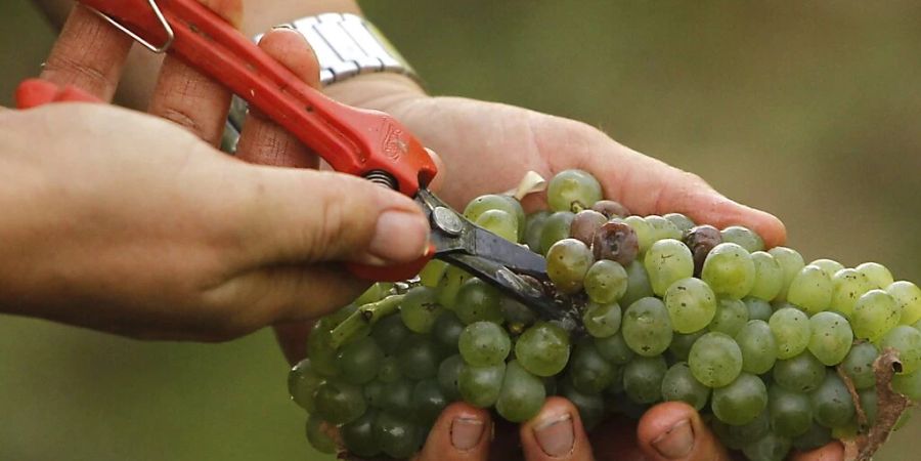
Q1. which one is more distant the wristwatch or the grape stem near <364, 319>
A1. wristwatch

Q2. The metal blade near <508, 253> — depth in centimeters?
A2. 53.9

